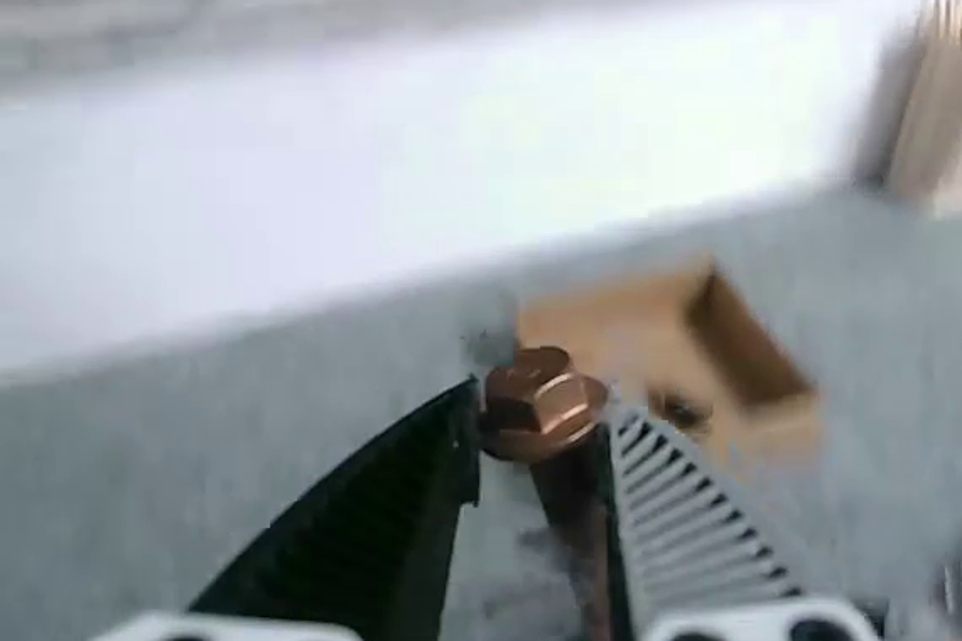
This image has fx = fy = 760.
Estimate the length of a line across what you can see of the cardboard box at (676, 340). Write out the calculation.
Physical size ≈ 16.8 cm
Endpoints: (590, 290), (819, 423)
Apparent size = √((819 − 590)² + (423 − 290)²) = 265 px
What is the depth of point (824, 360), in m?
0.553
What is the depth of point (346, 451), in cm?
49.7
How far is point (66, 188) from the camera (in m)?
0.468
